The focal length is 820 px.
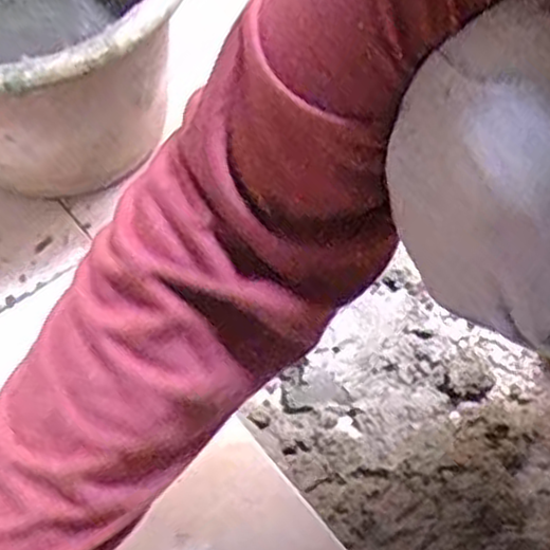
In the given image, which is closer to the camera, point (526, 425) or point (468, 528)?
point (468, 528)

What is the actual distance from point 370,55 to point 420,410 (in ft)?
1.13

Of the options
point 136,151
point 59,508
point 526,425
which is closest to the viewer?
point 59,508

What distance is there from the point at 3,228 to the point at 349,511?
33.9 centimetres

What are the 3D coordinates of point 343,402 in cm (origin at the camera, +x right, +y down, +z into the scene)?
(5.0, 9.3, 58.0)

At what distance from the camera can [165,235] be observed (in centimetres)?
32.3

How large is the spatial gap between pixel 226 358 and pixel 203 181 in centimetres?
7.3

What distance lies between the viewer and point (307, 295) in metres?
0.34

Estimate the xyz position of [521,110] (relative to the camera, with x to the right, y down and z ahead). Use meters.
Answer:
(0.072, -0.047, 0.242)

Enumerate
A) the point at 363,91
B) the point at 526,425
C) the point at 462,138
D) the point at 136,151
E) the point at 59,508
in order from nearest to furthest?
the point at 462,138, the point at 363,91, the point at 59,508, the point at 526,425, the point at 136,151

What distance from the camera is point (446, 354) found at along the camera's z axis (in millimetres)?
592

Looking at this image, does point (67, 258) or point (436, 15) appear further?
point (67, 258)

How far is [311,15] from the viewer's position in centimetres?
27.9

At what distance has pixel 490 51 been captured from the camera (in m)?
0.26

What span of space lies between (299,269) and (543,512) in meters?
0.30

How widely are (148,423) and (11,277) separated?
0.33 metres

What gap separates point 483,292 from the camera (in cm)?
26.9

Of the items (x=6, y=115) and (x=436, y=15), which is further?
(x=6, y=115)

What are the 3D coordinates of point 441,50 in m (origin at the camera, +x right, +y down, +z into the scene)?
(0.055, -0.071, 0.274)

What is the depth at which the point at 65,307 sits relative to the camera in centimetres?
33.5

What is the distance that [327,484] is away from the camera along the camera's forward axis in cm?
54.1

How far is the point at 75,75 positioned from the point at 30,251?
16.4 cm

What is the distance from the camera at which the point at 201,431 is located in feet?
1.19
